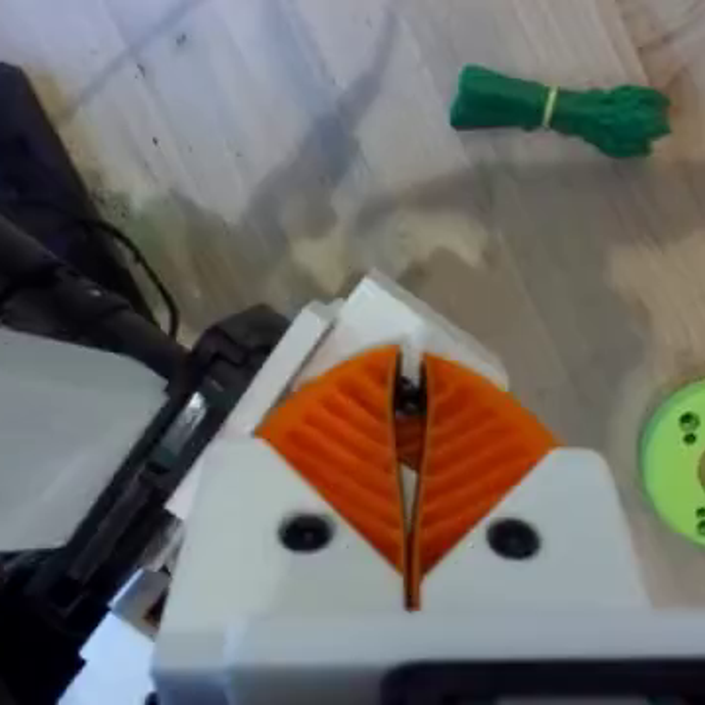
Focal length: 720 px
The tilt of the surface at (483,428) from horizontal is 77 degrees.
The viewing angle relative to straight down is 18 degrees.
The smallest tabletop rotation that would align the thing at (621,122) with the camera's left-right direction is 8 degrees.
